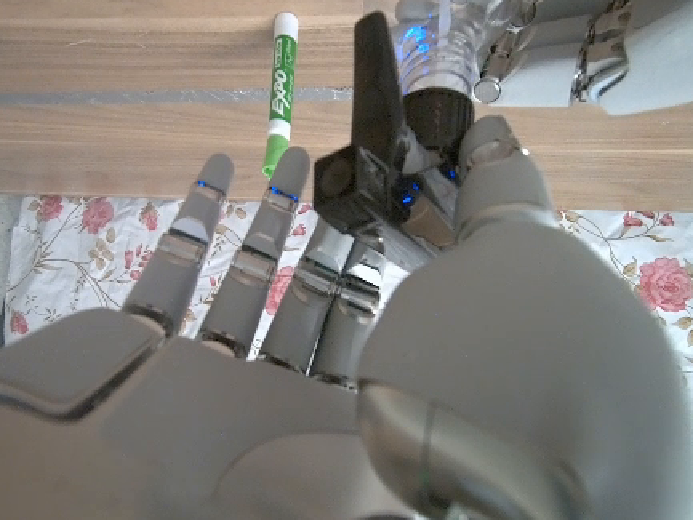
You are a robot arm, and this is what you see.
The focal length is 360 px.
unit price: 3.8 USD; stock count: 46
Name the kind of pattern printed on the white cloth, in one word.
Floral
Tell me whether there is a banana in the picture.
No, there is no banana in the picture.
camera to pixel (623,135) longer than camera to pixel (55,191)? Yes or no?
No
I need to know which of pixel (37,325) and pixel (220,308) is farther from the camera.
pixel (37,325)
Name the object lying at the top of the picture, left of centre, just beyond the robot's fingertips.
It is a green Expo marker.
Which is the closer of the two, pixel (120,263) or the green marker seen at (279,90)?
green marker seen at (279,90)
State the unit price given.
3.8 USD
